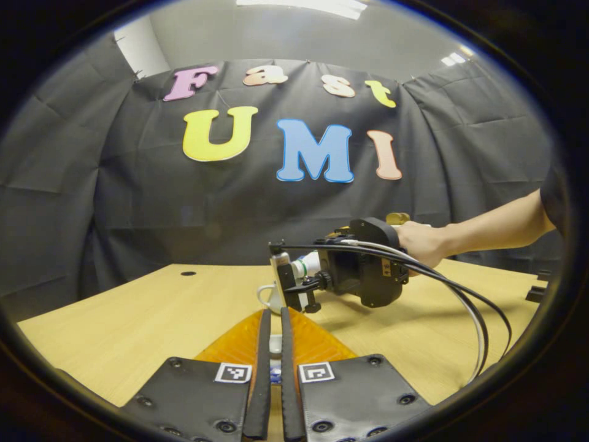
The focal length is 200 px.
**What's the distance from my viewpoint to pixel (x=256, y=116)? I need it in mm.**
756 millimetres.

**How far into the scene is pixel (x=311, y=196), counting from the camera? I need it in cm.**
81.2 centimetres.

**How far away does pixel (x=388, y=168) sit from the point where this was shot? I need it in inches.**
34.6 inches.

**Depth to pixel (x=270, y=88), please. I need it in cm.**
77.1 centimetres.

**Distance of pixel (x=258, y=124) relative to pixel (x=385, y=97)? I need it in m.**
0.827 metres.

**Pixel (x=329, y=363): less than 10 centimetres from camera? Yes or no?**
Yes.

